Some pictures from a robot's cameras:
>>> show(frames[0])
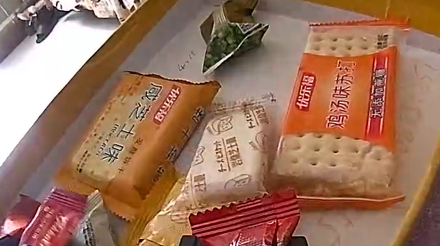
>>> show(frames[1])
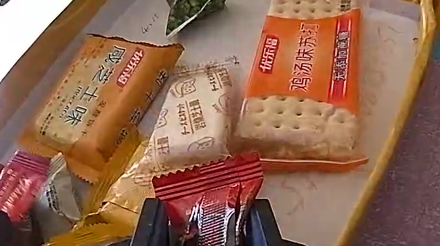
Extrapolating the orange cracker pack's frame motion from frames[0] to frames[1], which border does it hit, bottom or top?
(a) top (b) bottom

(a) top

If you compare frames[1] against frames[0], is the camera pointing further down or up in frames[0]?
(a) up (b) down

(a) up

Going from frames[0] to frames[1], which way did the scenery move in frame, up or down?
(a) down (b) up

(b) up

